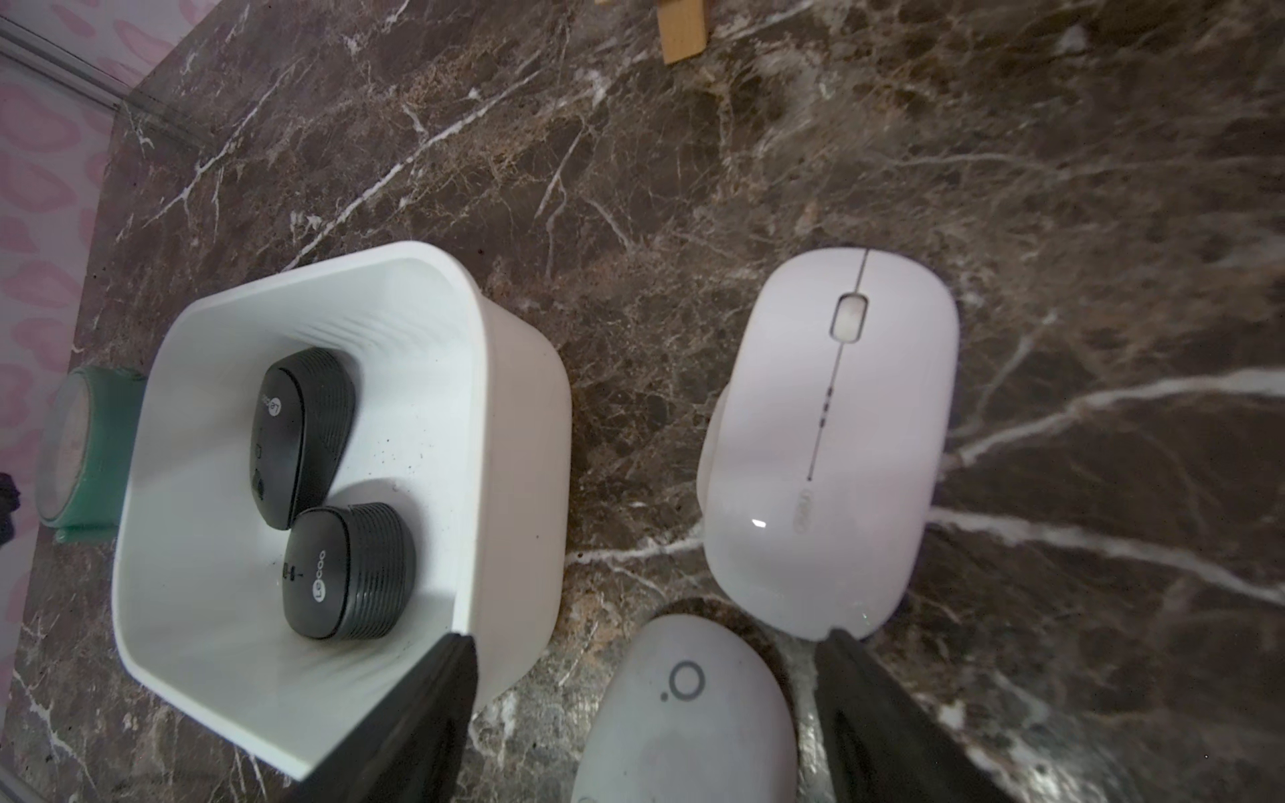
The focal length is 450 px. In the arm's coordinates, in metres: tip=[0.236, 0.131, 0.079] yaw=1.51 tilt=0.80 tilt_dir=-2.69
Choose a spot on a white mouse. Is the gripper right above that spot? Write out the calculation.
White mouse: pixel (827, 425)
Going straight down, the gripper lands at: (732, 600)
Gap right in the image: about 0.037 m
Gap up in the image: about 0.049 m
Image right, in the arm's axes = (cos(yaw), sin(yaw)) = (cos(1.51), sin(1.51)) = (0.061, 0.998)
Image up, in the arm's axes = (-sin(yaw), cos(yaw)) = (-0.998, 0.061)
Move = gap right * image right + gap up * image up = 0.037 * (0.061, 0.998) + 0.049 * (-0.998, 0.061) = (-0.047, 0.040) m
Goal = tip + move = (0.236, 0.131) + (-0.047, 0.040) = (0.189, 0.171) m
Distance to move = sqrt((-0.047)^2 + 0.040^2) = 0.062 m
Lined up (within 0.02 m)? 0.062 >= 0.02, so no
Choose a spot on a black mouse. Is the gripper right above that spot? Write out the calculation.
Black mouse: pixel (305, 408)
Going straight down, the gripper lands at: (732, 600)
Gap right in the image: about -0.218 m
Gap up in the image: about 0.077 m
Image right, in the arm's axes = (cos(yaw), sin(yaw)) = (cos(1.51), sin(1.51)) = (0.061, 0.998)
Image up, in the arm's axes = (-sin(yaw), cos(yaw)) = (-0.998, 0.061)
Move = gap right * image right + gap up * image up = -0.218 * (0.061, 0.998) + 0.077 * (-0.998, 0.061) = (-0.090, -0.213) m
Goal = tip + move = (0.236, 0.131) + (-0.090, -0.213) = (0.146, -0.082) m
Distance to move = sqrt((-0.090)^2 + (-0.213)^2) = 0.231 m
Lined up (within 0.02 m)? 0.231 >= 0.02, so no
